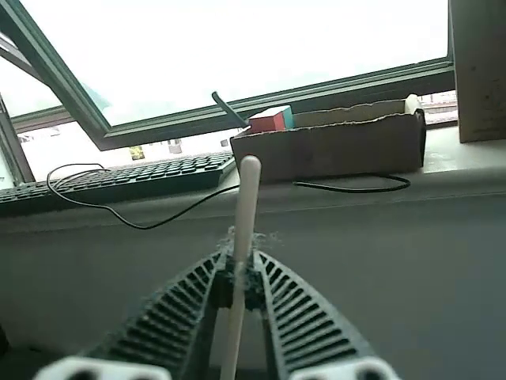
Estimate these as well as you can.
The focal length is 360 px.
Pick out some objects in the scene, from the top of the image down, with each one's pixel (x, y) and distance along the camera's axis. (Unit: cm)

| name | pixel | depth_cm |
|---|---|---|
| brown cardboard box | [479, 27] | 34.0 |
| brown cardboard box | [389, 136] | 30.9 |
| black keyboard | [202, 172] | 39.2 |

